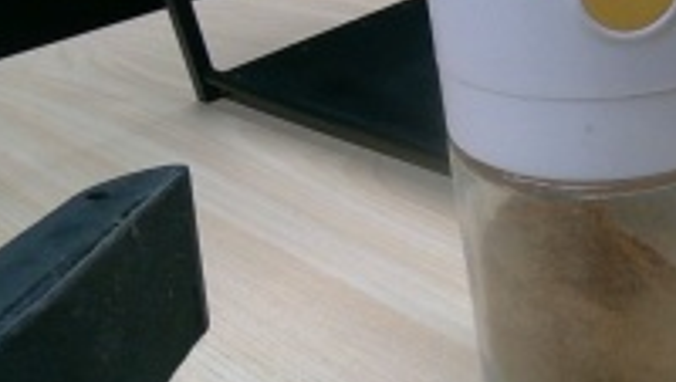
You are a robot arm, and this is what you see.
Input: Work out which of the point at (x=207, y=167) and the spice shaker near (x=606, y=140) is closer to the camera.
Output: the spice shaker near (x=606, y=140)
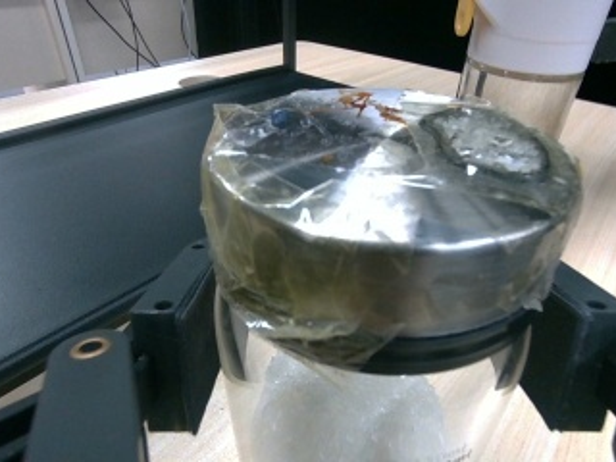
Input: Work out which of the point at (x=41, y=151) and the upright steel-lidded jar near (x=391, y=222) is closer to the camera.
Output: the upright steel-lidded jar near (x=391, y=222)
